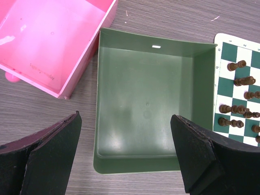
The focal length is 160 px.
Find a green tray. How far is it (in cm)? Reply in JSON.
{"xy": [142, 102], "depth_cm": 28.3}
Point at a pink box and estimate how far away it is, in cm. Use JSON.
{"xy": [45, 36], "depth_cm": 25.6}
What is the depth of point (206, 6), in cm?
32.0
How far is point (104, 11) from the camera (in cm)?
27.5
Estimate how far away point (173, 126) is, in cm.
14.2
